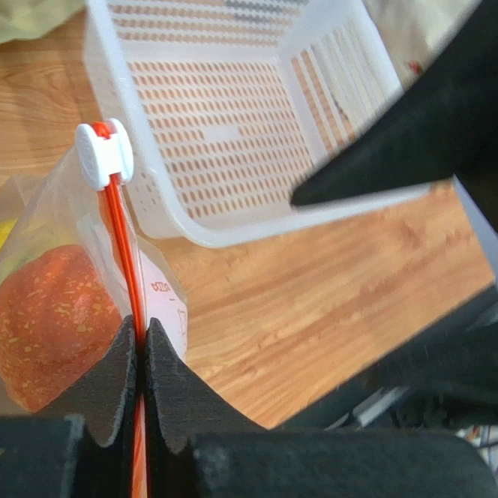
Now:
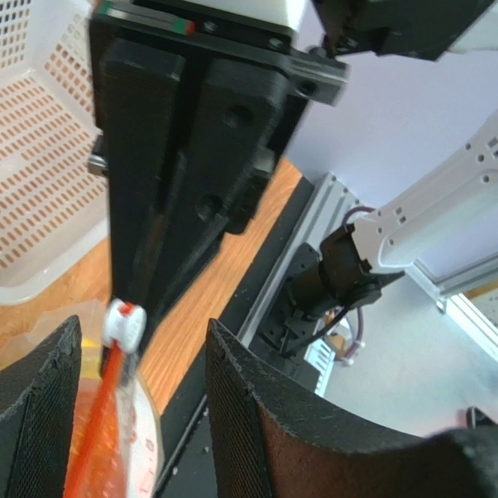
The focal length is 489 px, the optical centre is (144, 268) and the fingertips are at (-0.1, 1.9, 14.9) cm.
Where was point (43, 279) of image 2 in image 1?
[231, 237]
